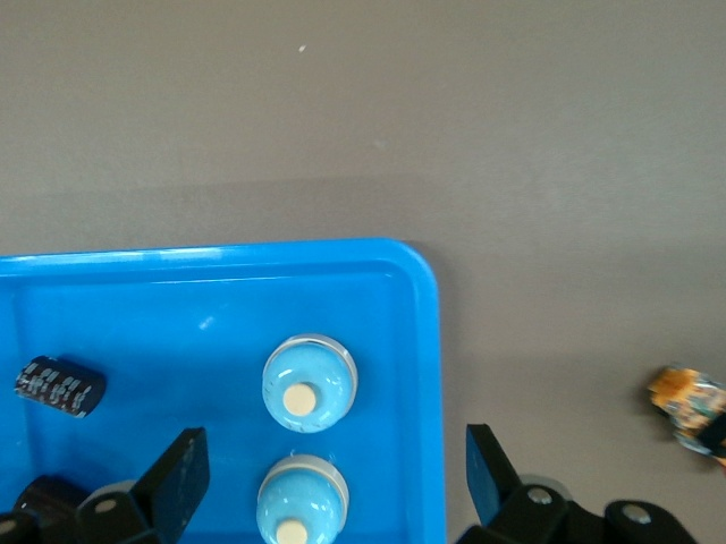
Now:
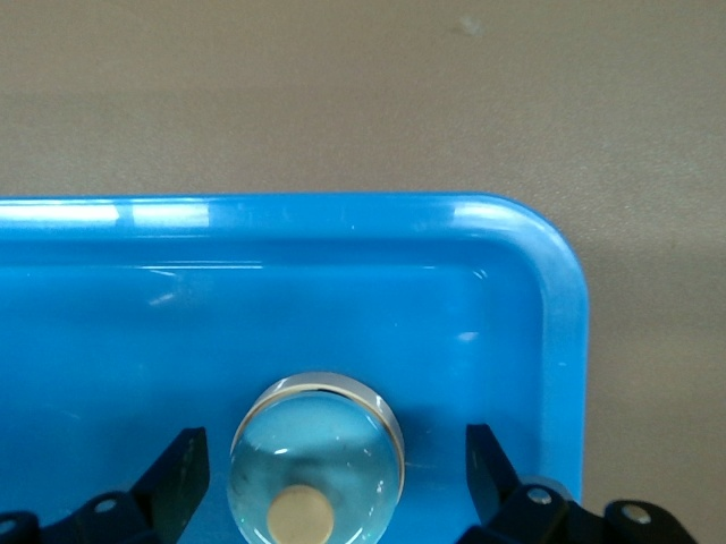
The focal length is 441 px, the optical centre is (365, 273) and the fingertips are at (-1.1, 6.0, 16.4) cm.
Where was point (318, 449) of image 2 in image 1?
[308, 368]
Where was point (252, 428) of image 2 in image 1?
[275, 359]
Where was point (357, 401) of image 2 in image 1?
[328, 347]
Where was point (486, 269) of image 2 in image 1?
[390, 275]
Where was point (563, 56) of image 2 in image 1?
[431, 158]
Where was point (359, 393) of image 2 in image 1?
[329, 343]
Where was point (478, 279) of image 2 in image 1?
[388, 280]
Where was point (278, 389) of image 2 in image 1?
[288, 342]
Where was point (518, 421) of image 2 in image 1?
[408, 358]
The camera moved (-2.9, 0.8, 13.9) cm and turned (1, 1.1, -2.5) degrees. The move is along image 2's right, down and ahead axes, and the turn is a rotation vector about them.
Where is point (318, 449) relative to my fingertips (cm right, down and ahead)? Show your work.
Match in image 1: (308, 368)
Lens distortion: small
With the camera's turn undone = (308, 368) rotated by (-1, -1.1, 2.5) degrees = (295, 374)
Shift in y = 374 - 449 = -75 px
Pixels from centre = 374 - 273 = 101 px
Depth = (focal length * move down - pixels from centre * move ahead) / shift = (441 * 0.8 - 101 * 13.9) / (-75) = (352.8 - 1403.9) / (-75) = -1051.1 / (-75) = 14.0 cm
Right of the camera = (x - centre x) * depth / focal length = (318 - 365) * 14.0 / 441 = -1.5 cm
Down from the camera = (y - centre y) * depth / focal length = (449 - 273) * 14.0 / 441 = 5.6 cm
Offset = (right, down, depth) - fingertips = (-1.5, 5.6, 14.0) - (-1.1, 6.0, 16.4) = (-0.4, -0.4, -2.4) cm
Between the fingers? yes
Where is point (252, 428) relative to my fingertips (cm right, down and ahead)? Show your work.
Match in image 1: (275, 359)
Lens distortion: small
With the camera's turn undone = (275, 359) rotated by (-1, -1.1, 2.5) degrees = (262, 363)
Shift in y = 363 - 428 = -65 px
Pixels from centre = 363 - 273 = 90 px
Depth = (focal length * move down - pixels from centre * move ahead) / shift = (441 * 0.8 - 90 * 13.9) / (-65) = (352.8 - 1251) / (-65) = -898.2 / (-65) = 13.8 cm
Right of the camera = (x - centre x) * depth / focal length = (252 - 365) * 13.8 / 441 = -3.5 cm
Down from the camera = (y - centre y) * depth / focal length = (428 - 273) * 13.8 / 441 = 4.9 cm
Offset = (right, down, depth) - fingertips = (-3.5, 4.9, 13.8) - (-1.1, 6.0, 16.4) = (-2.4, -1.1, -2.6) cm
Between the fingers? maybe
